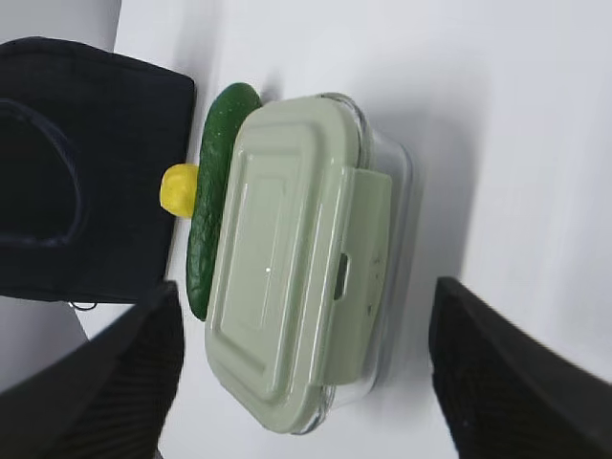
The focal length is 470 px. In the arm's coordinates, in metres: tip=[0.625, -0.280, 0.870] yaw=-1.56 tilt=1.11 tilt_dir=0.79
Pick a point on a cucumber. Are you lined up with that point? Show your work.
Cucumber: pixel (230, 109)
Where the gripper would land if it went straight down: (506, 317)
Error right in the image ≈ -0.172 m
Error up in the image ≈ 0.149 m
Image right, in the arm's axes = (cos(yaw), sin(yaw)) = (cos(-1.56), sin(-1.56)) = (0.011, -1.000)
Image up, in the arm's axes = (-sin(yaw), cos(yaw)) = (1.000, 0.011)
Move = error right × image right + error up × image up = -0.172 × (0.011, -1.000) + 0.149 × (1.000, 0.011) = (0.147, 0.174) m
Target = tip + move = (0.625, -0.280) + (0.147, 0.174) = (0.772, -0.106) m
Length of the move = √(0.147² + 0.174²) = 0.228 m
Lined up (within 0.02 m)? 0.228 ≥ 0.02, so no
